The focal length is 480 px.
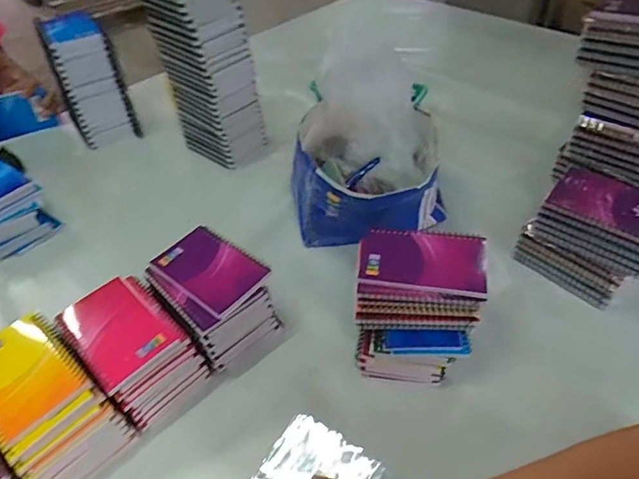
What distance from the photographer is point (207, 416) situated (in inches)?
20.93

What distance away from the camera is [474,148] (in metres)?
0.80

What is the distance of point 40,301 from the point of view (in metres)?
0.68

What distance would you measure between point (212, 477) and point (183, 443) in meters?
0.05

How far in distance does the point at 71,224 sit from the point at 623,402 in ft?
2.62

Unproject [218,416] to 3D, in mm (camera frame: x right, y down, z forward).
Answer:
(-109, 193, 530)

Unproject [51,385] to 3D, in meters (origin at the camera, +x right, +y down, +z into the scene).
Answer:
(-0.283, 0.155, 0.518)

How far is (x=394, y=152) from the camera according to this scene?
2.267 ft

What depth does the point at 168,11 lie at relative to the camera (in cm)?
71.4

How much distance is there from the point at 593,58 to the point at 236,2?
502 mm

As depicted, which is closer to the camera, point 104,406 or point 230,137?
point 104,406

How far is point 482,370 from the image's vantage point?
0.54 m

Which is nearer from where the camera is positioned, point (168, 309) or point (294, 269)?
point (168, 309)

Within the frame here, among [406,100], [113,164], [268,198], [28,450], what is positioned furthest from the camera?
[113,164]

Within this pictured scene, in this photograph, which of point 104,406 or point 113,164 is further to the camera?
point 113,164

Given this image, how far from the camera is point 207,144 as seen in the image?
87.2 cm

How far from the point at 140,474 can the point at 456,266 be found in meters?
0.39

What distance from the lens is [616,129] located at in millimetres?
574

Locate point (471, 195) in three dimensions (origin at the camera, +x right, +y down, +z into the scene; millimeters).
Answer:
(234, -68, 736)

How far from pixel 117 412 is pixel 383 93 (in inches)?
20.29

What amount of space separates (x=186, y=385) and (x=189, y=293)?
0.10 m

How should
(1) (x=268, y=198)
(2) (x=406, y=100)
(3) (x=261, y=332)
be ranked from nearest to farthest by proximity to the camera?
(3) (x=261, y=332) < (2) (x=406, y=100) < (1) (x=268, y=198)

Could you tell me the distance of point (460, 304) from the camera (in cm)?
48.0
